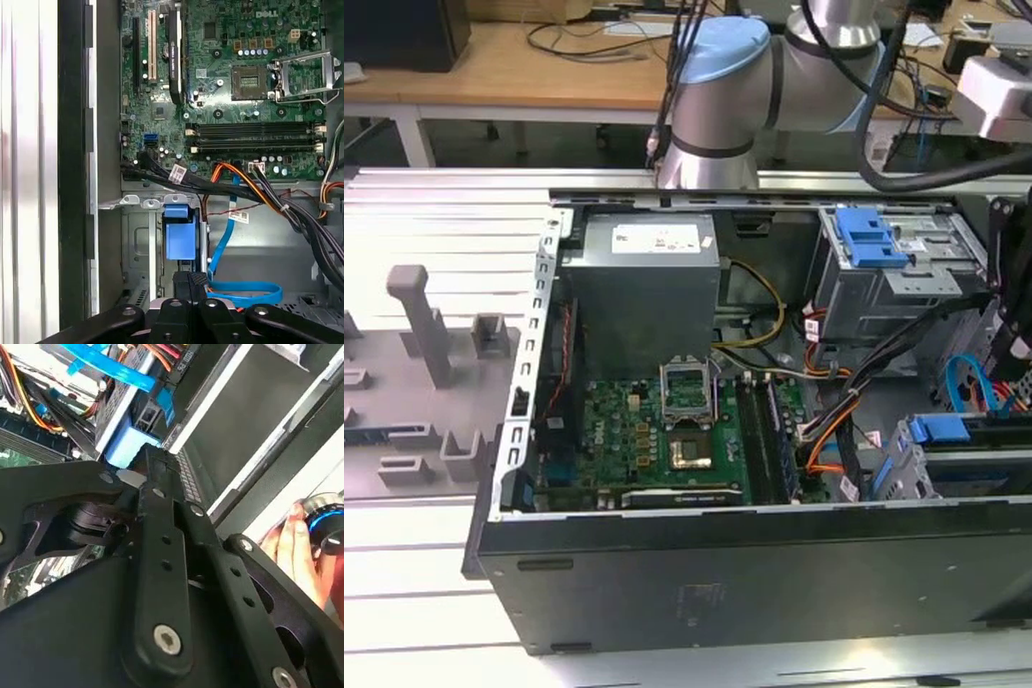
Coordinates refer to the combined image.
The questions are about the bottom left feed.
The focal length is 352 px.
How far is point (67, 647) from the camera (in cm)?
6.0
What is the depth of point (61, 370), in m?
0.329
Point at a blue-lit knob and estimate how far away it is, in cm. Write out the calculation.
Pixel: (327, 525)
Edge pixels: (323, 492), (338, 554)
Apparent size = √((338 - 323)² + (554 - 492)²) = 64 px
True size ≈ 7.6 cm
Distance from the camera = focal length × true size / apparent size = 352 × 7.6 / 64 = 41.8 cm
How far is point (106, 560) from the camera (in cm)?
8.5
